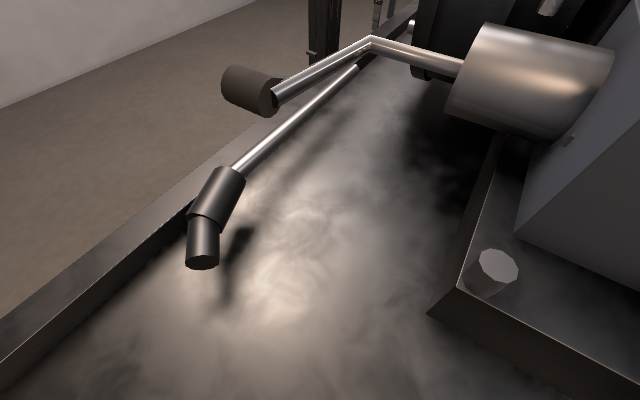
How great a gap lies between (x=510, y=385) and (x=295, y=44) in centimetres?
308.5

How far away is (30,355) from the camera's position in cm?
31.8

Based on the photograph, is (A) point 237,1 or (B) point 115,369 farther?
(A) point 237,1

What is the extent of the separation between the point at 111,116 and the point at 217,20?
1.841 m

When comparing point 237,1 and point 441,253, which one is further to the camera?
point 237,1

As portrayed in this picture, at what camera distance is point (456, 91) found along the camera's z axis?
36.3 cm

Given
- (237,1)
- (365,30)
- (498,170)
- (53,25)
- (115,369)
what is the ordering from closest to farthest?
(115,369)
(498,170)
(53,25)
(365,30)
(237,1)

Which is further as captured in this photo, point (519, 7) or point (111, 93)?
point (111, 93)

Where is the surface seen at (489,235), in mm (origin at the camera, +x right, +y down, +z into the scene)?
(203, 43, 333)

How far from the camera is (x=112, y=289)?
37.5cm

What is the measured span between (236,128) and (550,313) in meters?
1.967

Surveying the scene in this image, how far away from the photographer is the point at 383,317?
1.206 feet

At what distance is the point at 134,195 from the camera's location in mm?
1569

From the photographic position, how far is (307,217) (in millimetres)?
464

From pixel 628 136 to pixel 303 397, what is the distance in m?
0.385

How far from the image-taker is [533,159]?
397 millimetres

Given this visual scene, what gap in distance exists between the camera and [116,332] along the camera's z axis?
1.147 feet

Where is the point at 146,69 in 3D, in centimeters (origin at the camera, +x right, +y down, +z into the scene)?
(-151.9, -114.3, 242.9)

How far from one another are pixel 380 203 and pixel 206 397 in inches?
14.25

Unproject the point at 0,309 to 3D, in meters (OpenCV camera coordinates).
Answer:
(-1.357, 0.465, 1.178)

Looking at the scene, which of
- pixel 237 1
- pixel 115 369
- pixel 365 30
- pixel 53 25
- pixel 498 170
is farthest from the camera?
pixel 237 1

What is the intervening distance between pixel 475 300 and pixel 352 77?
1.642 ft

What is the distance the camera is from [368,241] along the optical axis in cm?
43.8
